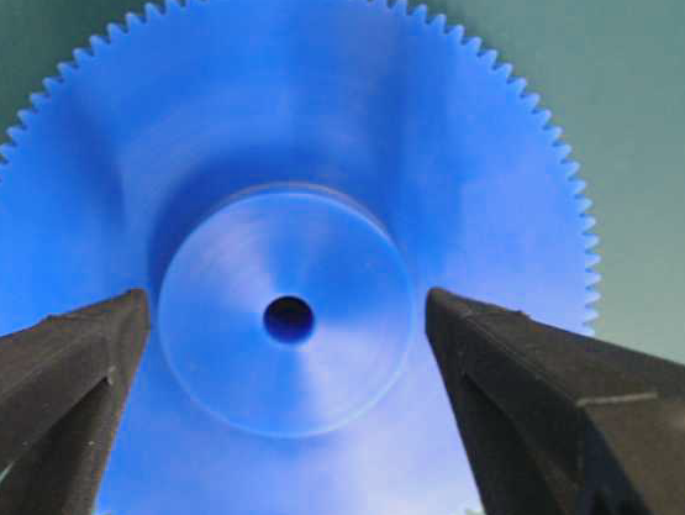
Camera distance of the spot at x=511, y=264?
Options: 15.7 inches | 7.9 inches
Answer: 7.9 inches
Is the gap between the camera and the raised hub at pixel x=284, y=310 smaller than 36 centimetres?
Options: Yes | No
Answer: Yes
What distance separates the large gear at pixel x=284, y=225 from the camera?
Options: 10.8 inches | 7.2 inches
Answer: 7.2 inches
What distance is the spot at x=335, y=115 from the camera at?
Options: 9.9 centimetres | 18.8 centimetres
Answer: 18.8 centimetres
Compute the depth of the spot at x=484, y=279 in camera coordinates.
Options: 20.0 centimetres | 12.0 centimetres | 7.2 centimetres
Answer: 20.0 centimetres
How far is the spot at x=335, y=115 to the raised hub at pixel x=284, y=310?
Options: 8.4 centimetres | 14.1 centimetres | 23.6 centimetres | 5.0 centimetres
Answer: 5.0 centimetres
